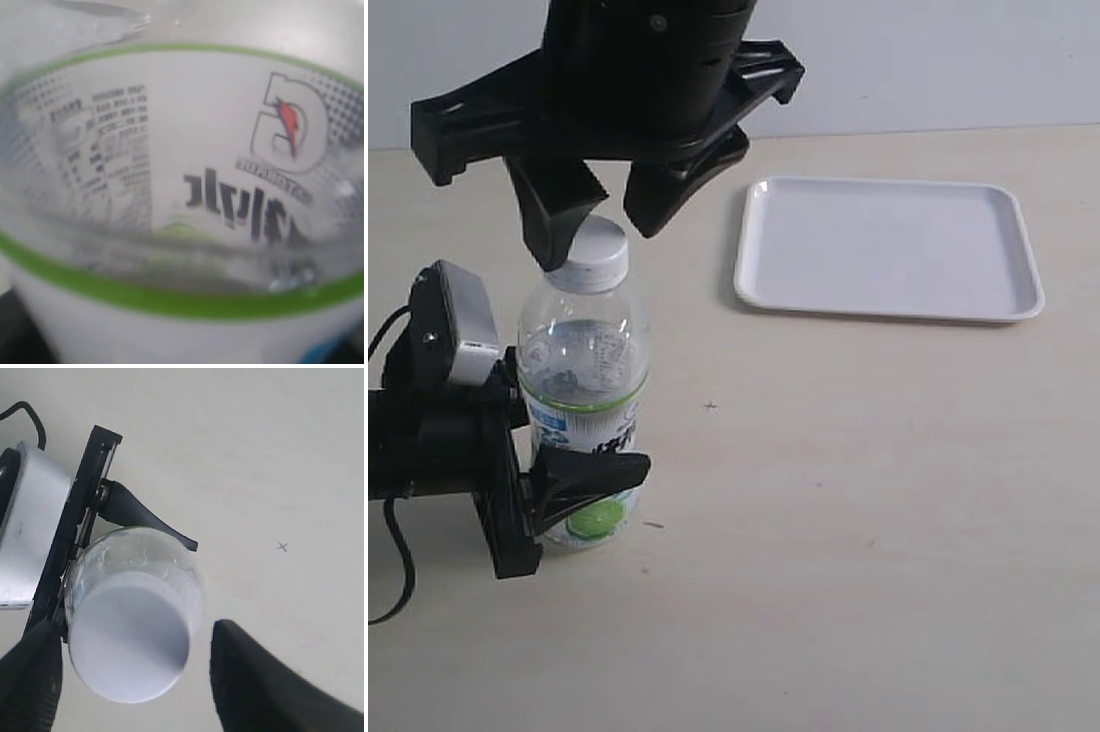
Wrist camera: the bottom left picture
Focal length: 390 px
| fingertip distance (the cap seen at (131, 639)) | 5mm |
